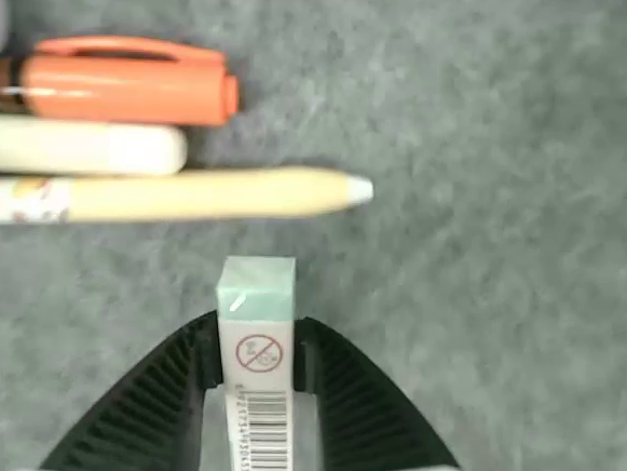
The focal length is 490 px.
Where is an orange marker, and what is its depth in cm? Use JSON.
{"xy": [185, 88], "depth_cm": 9.9}
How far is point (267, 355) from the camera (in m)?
0.117
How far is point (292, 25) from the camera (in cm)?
10.1
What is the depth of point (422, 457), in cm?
8.1
